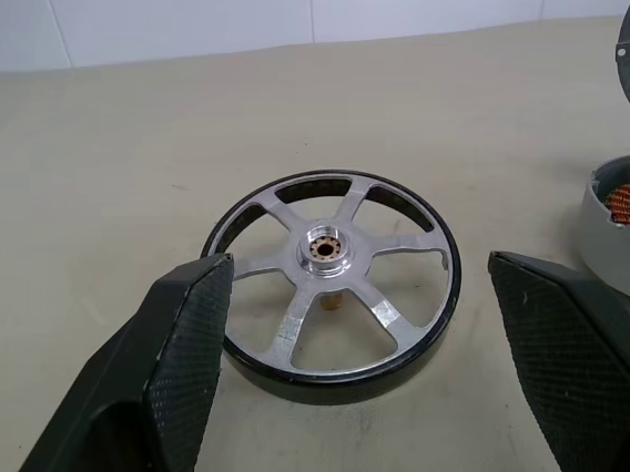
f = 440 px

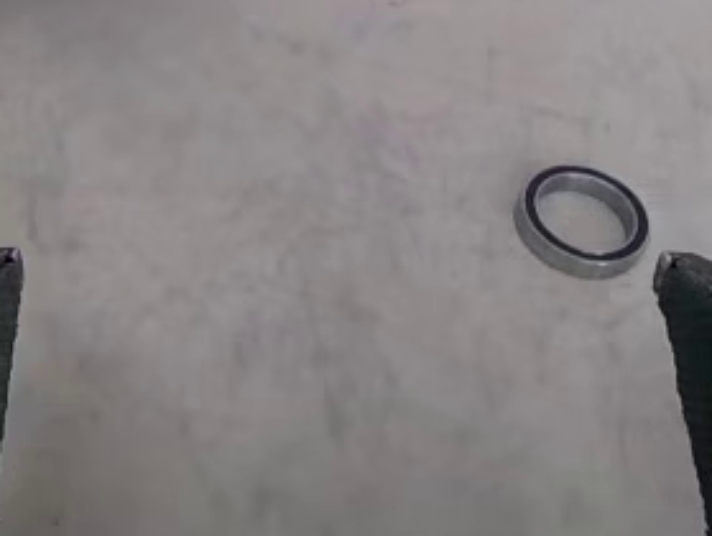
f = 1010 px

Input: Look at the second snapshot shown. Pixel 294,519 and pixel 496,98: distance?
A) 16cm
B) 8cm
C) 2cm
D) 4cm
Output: B)
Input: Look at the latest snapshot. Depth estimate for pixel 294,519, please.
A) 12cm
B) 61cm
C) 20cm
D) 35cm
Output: A)
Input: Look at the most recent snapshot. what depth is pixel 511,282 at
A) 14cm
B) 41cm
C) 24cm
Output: A)
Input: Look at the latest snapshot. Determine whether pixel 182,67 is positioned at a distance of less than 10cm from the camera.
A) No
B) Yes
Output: A)
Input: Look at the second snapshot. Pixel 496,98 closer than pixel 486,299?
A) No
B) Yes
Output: A)
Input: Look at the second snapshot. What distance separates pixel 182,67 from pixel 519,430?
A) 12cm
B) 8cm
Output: B)
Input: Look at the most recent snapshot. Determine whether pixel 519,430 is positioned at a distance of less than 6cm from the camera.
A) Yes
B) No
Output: B)
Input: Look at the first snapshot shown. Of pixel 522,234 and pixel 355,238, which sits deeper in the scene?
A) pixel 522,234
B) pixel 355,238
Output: A)
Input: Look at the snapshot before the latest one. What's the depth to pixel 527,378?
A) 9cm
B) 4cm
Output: A)
